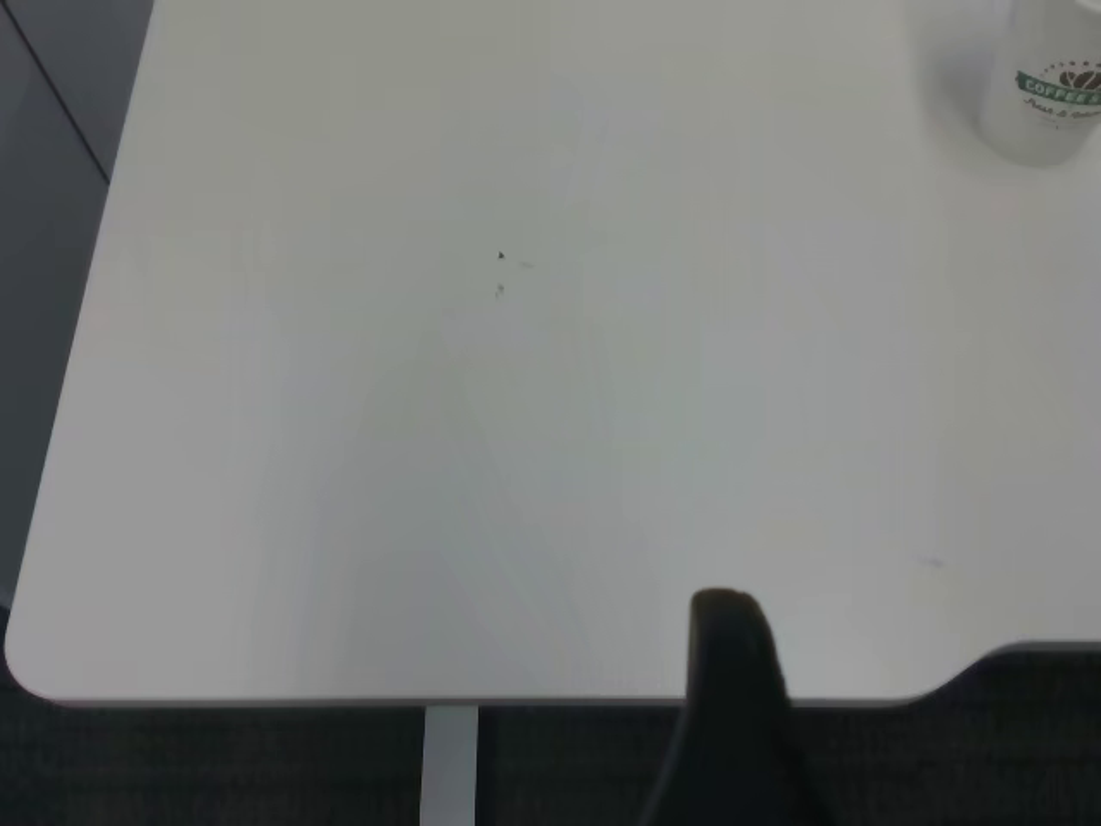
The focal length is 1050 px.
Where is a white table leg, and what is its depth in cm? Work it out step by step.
Position in the image: (449, 770)
Edges: (422, 764), (475, 767)
Apparent span = √((475 − 422)² + (767 − 764)²) = 53 px
Physical span ≈ 6.2 cm
Depth = focal length × physical span ÷ apparent span = 1050 × 6.2 ÷ 53 = 122.8 cm
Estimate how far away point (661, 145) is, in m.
0.627
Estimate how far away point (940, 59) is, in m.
0.651
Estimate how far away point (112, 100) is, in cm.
117.4
